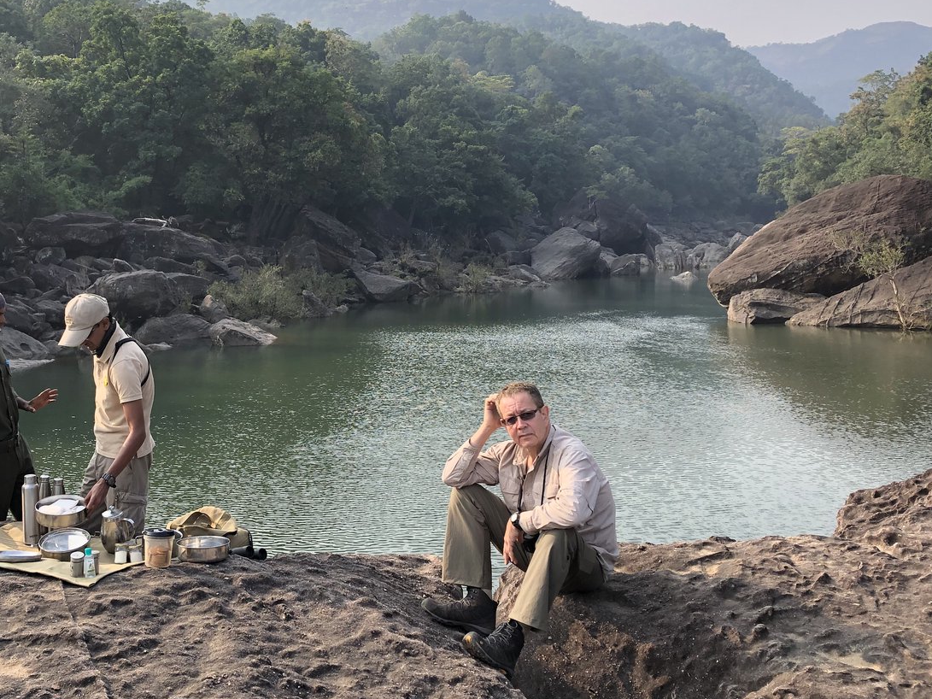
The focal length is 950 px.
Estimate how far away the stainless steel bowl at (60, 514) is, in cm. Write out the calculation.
Edges: (35, 515), (85, 509)
Physical span: about 27.3 cm
Span in the image = sqrt((85 - 35)^2 + (515 - 509)^2) = 50 px
Distance = focal length * physical span / span in the image = 950 * 27.3 / 50 = 518.7 cm
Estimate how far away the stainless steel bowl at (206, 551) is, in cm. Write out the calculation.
Edges: (178, 549), (229, 549)
Physical span: about 27.0 cm
Span in the image = 229 - 178 = 51 px
Distance = focal length * physical span / span in the image = 950 * 27.0 / 51 = 502.9 cm
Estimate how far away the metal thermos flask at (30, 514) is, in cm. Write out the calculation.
Edges: (30, 473), (31, 545)
Physical span: about 39.2 cm
Span in the image = sqrt((31 - 30)^2 + (545 - 473)^2) = 72 px
Distance = focal length * physical span / span in the image = 950 * 39.2 / 72 = 517.2 cm
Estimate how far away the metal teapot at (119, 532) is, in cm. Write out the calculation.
Edges: (110, 505), (110, 553)
Physical span: about 25.6 cm
Span in the image = 553 - 505 = 48 px
Distance = focal length * physical span / span in the image = 950 * 25.6 / 48 = 506.7 cm
